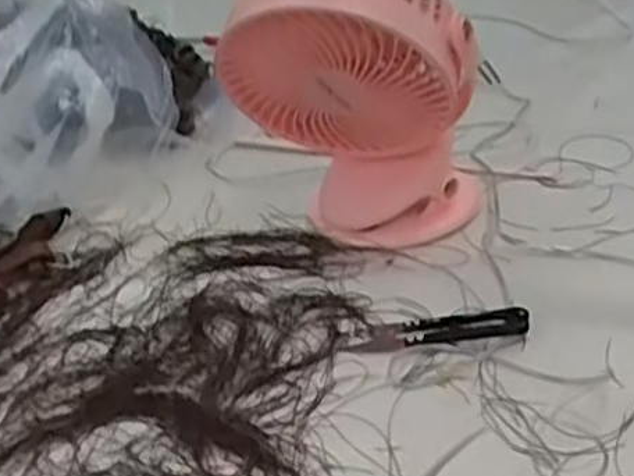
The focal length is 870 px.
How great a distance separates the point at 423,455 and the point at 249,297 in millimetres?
149

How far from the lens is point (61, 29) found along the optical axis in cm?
57.6

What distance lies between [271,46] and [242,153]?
190 millimetres

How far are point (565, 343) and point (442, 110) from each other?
14.3 centimetres

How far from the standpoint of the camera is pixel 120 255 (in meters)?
0.547

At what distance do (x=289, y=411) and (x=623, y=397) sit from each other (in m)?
0.165

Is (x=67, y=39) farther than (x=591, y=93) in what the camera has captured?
No

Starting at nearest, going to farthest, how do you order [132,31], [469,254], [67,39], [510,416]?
[510,416] → [469,254] → [67,39] → [132,31]

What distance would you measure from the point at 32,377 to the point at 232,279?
121mm

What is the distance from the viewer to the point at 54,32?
577mm

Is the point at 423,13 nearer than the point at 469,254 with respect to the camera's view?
Yes

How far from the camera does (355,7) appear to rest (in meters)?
0.421

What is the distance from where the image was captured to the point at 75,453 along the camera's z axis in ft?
1.390

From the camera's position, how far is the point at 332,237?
0.544m

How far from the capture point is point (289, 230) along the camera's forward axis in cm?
55.0

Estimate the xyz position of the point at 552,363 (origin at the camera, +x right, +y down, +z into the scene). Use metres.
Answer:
(0.122, 0.065, 0.448)

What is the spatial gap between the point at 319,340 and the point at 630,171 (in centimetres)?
25.5

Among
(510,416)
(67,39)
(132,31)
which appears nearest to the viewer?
(510,416)

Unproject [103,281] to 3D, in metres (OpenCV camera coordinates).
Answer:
(-0.127, 0.026, 0.524)

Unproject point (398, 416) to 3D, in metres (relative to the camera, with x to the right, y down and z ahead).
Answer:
(0.040, 0.087, 0.426)

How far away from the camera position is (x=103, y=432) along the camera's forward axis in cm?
43.2

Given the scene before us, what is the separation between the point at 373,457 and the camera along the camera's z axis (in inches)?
16.01

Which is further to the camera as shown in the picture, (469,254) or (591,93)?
(591,93)
